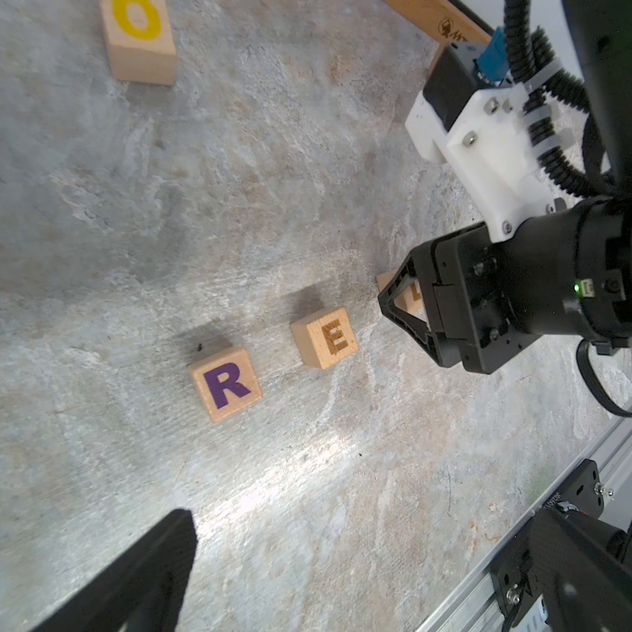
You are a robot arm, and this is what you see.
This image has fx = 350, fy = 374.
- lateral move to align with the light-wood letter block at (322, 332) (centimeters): 2.7 left
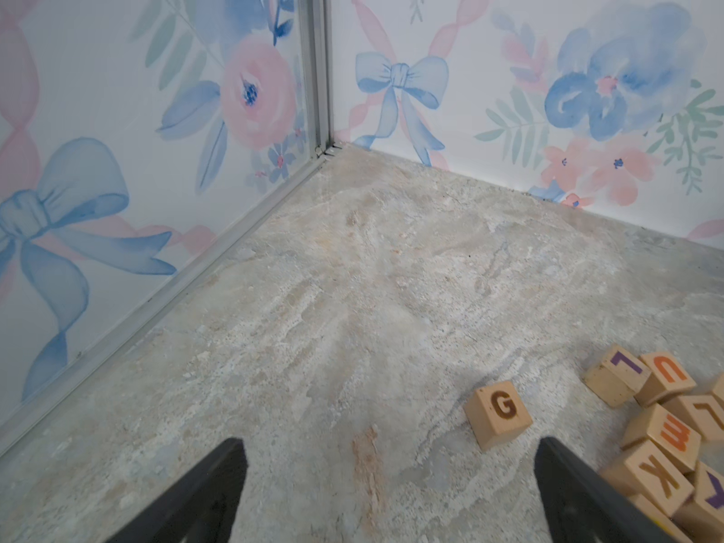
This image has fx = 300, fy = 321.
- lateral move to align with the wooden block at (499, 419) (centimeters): 7.1 right
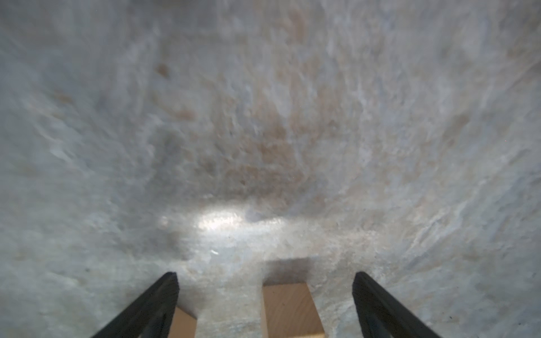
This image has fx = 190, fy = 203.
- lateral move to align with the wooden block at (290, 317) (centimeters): 1.3 right
